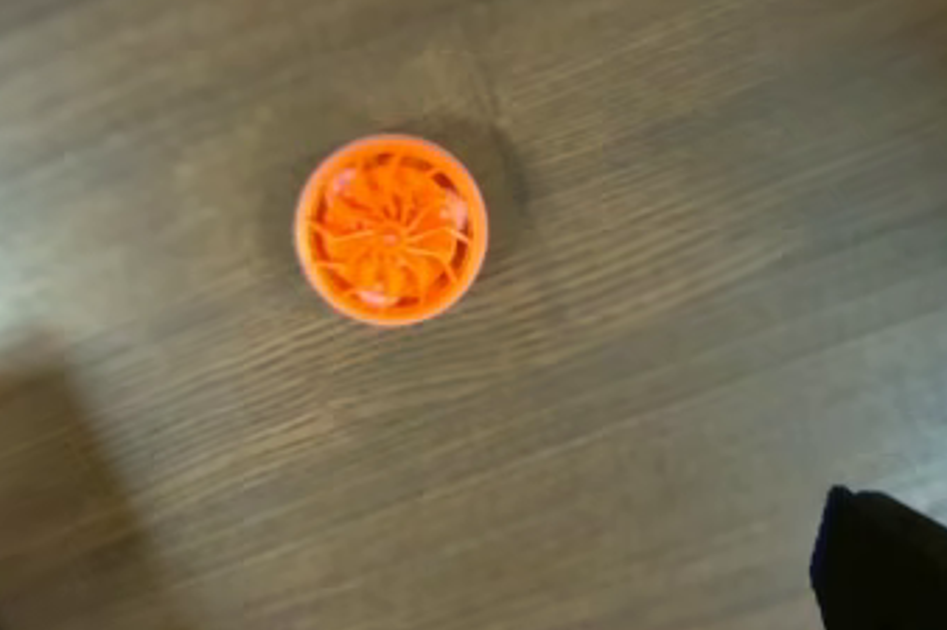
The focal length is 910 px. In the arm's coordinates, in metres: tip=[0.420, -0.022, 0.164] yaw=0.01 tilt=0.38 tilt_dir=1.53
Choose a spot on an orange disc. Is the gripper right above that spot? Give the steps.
Orange disc: at (388, 228)
Where the gripper would land: (406, 291)
Gap right in the image ≈ -0.005 m
Gap up in the image ≈ 0.017 m
Image right, in the arm's axes = (cos(yaw), sin(yaw)) = (cos(0.01), sin(0.01)) = (1.000, 0.010)
Image up, in the arm's axes = (-sin(yaw), cos(yaw)) = (-0.010, 1.000)
Move = gap right × image right + gap up × image up = -0.005 × (1.000, 0.010) + 0.017 × (-0.010, 1.000) = (-0.005, 0.017) m
Target = tip + move = (0.420, -0.022) + (-0.005, 0.017) = (0.415, -0.005) m
Distance to move = √((-0.005)² + 0.017²) = 0.018 m
Lined up (within 0.02 m)? 0.018 < 0.02, so yes
